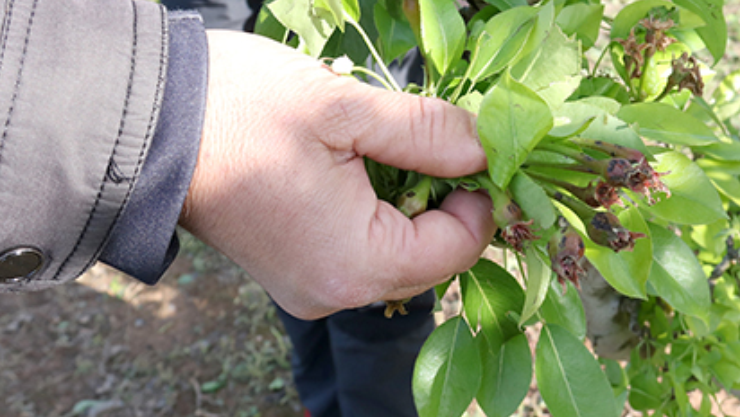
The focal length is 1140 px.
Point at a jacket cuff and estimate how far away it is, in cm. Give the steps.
Position in the image: (164, 160)
Opposite edges: (139, 279), (200, 20)
Apparent size = sqrt((200 - 139)^2 + (279 - 20)^2) = 266 px
Actual size ≈ 11.3 cm
Depth = focal length * actual size / apparent size = 1140 * 11.3 / 266 = 48.4 cm
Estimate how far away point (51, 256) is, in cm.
49.5
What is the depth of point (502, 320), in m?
0.489
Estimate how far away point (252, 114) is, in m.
0.484
